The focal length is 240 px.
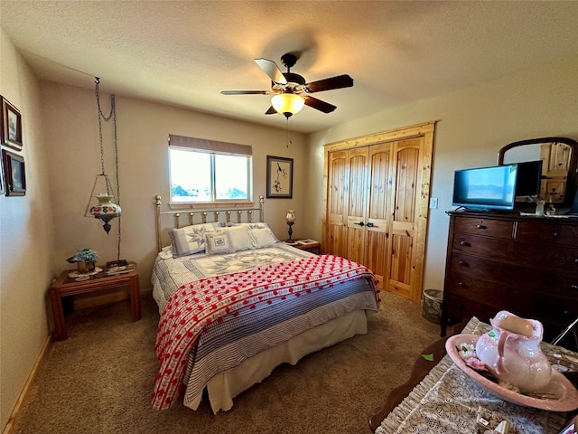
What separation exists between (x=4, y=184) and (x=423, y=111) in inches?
153

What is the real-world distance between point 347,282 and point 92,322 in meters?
2.67

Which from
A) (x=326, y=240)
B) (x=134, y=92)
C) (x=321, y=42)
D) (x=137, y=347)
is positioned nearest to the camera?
(x=321, y=42)

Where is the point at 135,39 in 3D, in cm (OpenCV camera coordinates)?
(-116, -134, 180)

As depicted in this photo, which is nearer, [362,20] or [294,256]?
[362,20]

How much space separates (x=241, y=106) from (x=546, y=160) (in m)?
3.19

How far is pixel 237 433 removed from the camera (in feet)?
4.54

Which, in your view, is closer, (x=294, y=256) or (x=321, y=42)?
(x=321, y=42)

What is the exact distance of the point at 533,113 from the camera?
216 centimetres

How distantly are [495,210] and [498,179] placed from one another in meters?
0.27

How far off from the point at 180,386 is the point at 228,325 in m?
0.42

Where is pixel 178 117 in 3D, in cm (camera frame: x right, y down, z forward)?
(-150, -135, 324)

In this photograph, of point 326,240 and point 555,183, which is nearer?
point 555,183

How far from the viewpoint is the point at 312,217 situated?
4578 mm

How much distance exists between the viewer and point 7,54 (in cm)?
173

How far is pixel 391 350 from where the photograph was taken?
2141 millimetres

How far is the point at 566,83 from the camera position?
1.98 meters

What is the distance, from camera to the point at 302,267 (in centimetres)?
234

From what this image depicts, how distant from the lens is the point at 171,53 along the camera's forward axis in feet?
6.50

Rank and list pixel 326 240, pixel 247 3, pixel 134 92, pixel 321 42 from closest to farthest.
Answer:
pixel 247 3, pixel 321 42, pixel 134 92, pixel 326 240

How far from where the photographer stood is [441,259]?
283 cm

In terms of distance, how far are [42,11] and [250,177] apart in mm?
2696

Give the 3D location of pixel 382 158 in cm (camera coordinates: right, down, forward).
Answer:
(132, -82, 337)
